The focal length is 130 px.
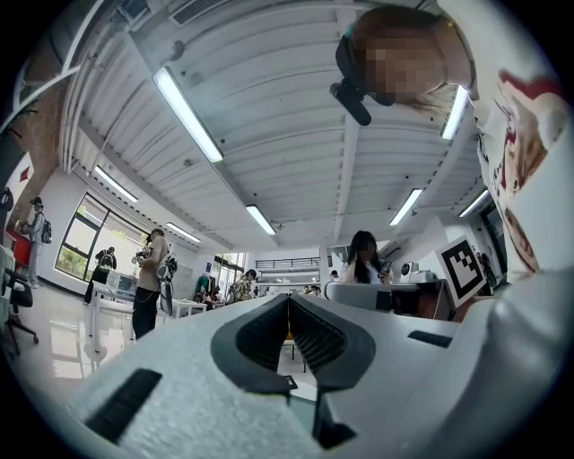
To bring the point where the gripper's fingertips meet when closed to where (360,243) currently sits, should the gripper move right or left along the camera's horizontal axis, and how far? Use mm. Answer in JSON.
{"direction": "right", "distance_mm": 639}

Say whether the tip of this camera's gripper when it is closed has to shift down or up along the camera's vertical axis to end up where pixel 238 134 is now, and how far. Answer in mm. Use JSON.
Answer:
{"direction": "up", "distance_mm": 1325}

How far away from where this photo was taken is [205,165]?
195.3 centimetres

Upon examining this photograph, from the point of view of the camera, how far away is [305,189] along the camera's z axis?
2.520 m

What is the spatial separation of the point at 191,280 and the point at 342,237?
580.8cm

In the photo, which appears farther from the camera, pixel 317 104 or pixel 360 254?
pixel 317 104

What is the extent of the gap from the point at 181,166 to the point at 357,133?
9.015 ft

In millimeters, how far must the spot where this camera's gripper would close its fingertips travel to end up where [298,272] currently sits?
4029

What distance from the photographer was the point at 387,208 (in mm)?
2952

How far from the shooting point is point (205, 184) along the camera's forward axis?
232.6 centimetres

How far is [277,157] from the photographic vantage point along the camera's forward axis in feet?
6.258

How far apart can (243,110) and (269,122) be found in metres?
0.352

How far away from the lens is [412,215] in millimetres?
2538

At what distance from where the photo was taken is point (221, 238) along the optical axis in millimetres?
4535

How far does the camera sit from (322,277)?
373.3 cm

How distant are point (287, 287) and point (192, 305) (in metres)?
2.479

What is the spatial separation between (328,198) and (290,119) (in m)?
1.731

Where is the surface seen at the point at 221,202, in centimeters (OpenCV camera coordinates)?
(-147.4, -58.9, 282.5)

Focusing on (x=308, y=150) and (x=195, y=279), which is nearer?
(x=308, y=150)

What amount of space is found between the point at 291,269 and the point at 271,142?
3.357m

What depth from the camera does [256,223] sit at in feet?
11.999

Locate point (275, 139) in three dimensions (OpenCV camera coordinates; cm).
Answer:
(-15.2, -120.5, 163.4)

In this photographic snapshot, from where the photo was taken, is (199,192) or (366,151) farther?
(199,192)

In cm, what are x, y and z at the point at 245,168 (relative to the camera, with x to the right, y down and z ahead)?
(-68.1, -98.7, 205.3)

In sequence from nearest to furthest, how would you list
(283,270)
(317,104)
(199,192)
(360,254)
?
(360,254), (317,104), (199,192), (283,270)

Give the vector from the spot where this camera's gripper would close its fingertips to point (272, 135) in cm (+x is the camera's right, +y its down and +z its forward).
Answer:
(-20.8, -130.0, 149.7)

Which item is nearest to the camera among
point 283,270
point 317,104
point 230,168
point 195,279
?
point 317,104
